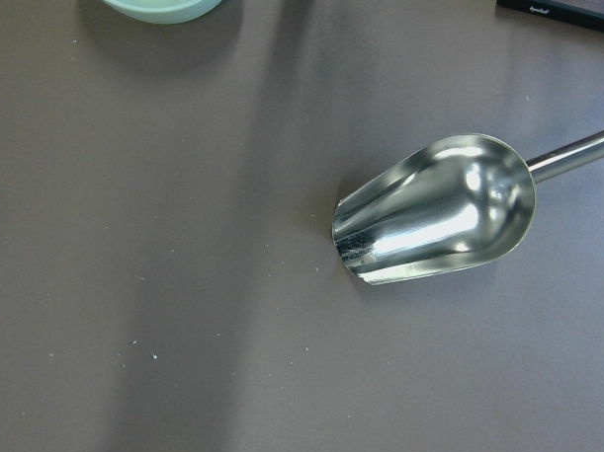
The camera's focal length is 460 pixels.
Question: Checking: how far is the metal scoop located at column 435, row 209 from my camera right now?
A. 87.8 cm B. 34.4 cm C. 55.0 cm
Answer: B

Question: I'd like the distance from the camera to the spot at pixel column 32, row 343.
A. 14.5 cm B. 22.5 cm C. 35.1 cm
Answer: C

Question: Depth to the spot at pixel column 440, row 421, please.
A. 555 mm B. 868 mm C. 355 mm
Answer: C

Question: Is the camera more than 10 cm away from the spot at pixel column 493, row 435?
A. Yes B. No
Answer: A

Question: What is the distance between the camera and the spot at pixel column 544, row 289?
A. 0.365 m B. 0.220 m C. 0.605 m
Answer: A

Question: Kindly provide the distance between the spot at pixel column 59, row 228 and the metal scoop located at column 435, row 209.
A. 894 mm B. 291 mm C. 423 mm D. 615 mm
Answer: B

